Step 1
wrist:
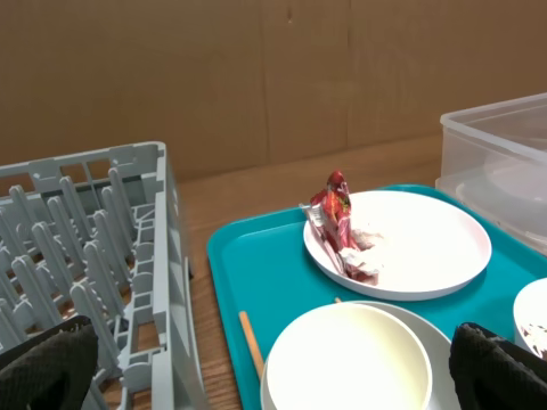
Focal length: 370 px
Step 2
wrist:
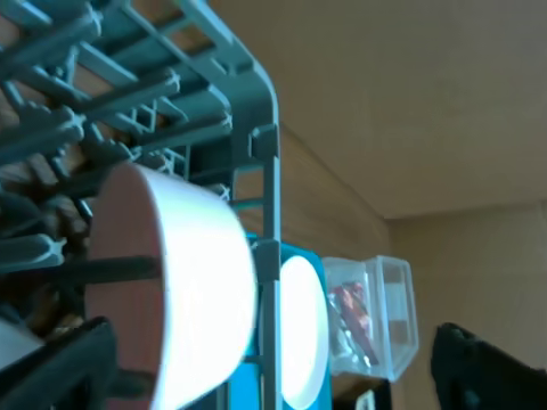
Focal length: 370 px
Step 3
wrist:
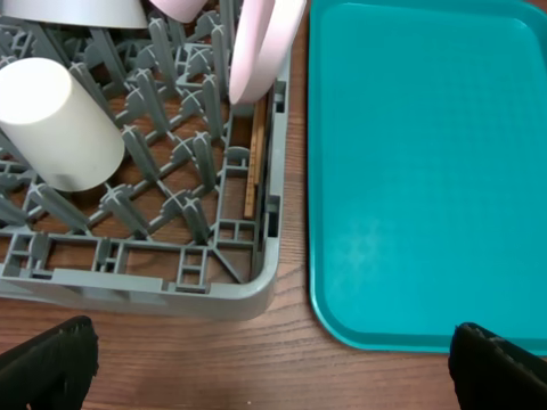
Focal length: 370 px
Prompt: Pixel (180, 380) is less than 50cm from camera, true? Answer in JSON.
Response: {"estimate": true}

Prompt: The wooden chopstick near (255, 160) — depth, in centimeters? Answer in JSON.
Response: {"estimate_cm": 33.4}

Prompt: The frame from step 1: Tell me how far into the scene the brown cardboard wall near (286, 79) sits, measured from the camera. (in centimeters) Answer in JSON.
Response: {"estimate_cm": 58.1}

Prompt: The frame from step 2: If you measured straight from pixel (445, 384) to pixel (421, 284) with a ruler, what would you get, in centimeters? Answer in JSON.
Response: {"estimate_cm": 120.7}

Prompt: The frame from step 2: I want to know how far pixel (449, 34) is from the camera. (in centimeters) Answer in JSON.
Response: {"estimate_cm": 37.5}

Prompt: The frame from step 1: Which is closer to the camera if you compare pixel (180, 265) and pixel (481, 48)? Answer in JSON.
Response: {"estimate": "pixel (180, 265)"}

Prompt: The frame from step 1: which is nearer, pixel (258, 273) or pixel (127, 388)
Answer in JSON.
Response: {"estimate": "pixel (127, 388)"}

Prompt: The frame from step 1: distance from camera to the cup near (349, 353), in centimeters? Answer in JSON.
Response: {"estimate_cm": 18.9}

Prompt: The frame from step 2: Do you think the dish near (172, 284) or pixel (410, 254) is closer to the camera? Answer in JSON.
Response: {"estimate": "dish near (172, 284)"}

